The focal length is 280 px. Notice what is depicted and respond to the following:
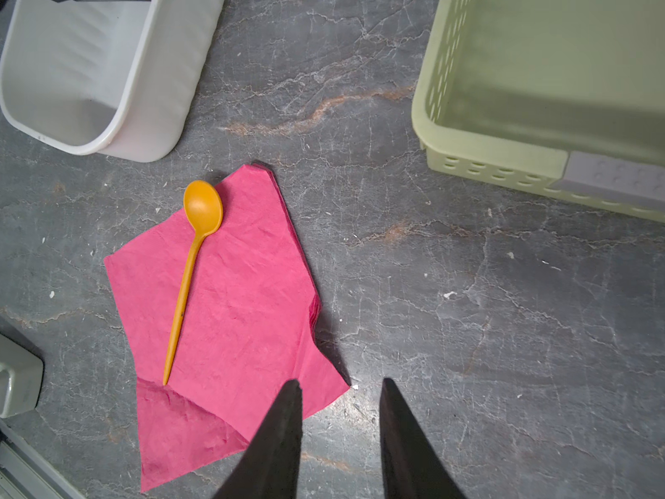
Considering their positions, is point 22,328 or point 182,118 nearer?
point 182,118

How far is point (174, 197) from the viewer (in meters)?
0.274

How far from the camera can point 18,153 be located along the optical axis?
34.9 centimetres

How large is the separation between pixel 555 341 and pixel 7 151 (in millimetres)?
596

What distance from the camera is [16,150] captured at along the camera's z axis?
350mm

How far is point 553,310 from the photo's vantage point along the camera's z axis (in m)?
0.179

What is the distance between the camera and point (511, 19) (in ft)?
0.614

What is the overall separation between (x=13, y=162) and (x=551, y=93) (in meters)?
0.562

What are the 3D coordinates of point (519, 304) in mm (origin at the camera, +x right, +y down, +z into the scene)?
(124, 34, 184)

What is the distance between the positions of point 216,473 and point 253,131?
278 millimetres

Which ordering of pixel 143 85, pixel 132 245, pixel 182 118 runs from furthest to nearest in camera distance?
pixel 132 245
pixel 182 118
pixel 143 85

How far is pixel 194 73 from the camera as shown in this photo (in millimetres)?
254

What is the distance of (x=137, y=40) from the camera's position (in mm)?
291

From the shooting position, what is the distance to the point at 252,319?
241 millimetres

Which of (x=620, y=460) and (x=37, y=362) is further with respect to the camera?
(x=37, y=362)

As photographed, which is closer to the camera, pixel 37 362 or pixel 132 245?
pixel 132 245

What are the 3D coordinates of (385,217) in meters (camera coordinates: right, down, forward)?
(0.041, -0.023, 0.212)

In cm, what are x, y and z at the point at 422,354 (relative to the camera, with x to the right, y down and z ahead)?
(6.4, 7.0, 20.2)

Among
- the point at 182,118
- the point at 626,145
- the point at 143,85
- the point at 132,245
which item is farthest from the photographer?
the point at 132,245

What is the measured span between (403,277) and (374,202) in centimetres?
5.7

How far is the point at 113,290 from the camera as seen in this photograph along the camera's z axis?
0.288 m

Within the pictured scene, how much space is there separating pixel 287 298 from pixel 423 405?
12.4 cm

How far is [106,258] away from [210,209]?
13.7 centimetres
